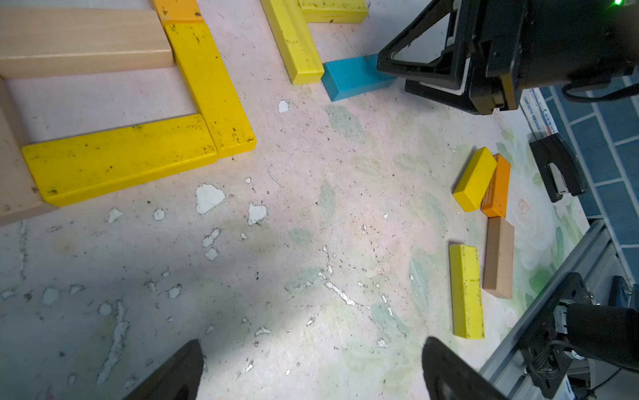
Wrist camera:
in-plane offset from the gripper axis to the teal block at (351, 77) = Right by 3.8 cm; up by 10.0 cm.
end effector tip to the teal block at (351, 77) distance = 21.2 cm.
